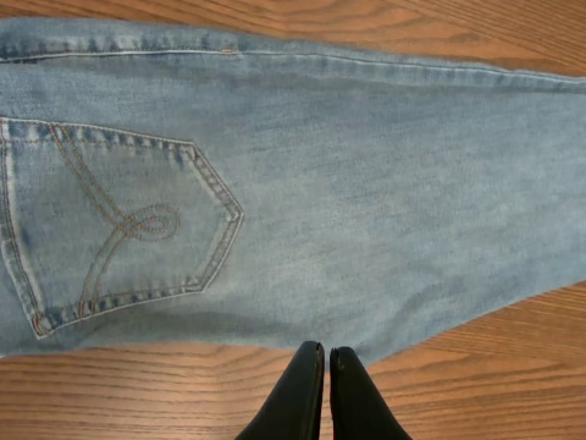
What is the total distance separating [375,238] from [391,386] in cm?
13.4

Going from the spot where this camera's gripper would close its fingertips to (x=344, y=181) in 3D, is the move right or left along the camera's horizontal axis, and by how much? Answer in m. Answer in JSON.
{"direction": "right", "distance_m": 0.035}

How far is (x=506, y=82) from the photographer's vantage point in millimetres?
340

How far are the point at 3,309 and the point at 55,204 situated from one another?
0.08m

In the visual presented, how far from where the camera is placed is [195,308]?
313 millimetres

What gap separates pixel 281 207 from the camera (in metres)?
0.32

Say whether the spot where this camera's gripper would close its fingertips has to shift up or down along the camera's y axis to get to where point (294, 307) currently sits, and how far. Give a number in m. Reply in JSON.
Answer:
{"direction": "down", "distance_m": 0.037}

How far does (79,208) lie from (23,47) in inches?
4.43

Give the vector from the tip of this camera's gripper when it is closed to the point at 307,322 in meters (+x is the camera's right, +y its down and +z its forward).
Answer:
(0.004, 0.050, 0.232)

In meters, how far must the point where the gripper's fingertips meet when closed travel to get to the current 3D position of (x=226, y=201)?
0.23

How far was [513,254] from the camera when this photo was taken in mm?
354

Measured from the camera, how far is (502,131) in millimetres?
343

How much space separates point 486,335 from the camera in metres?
0.36

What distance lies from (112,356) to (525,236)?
367 mm

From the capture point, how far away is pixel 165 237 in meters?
0.30

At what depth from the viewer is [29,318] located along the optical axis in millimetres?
295

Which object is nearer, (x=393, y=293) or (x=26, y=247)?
(x=26, y=247)

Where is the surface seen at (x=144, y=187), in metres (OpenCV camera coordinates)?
(-0.107, -0.024, 0.300)

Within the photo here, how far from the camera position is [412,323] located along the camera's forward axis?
343 mm

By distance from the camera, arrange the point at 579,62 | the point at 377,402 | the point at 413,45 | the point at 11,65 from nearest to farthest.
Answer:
the point at 377,402 < the point at 11,65 < the point at 413,45 < the point at 579,62

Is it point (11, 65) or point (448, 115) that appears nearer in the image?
point (11, 65)

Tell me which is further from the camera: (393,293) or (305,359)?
(393,293)

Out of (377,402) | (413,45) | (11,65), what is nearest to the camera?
(377,402)

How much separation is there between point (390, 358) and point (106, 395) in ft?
0.75

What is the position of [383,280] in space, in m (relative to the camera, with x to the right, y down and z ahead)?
(0.079, 0.052, 0.336)

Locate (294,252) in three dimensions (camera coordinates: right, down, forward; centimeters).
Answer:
(0.2, 2.6, 32.1)

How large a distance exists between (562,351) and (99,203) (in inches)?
17.26
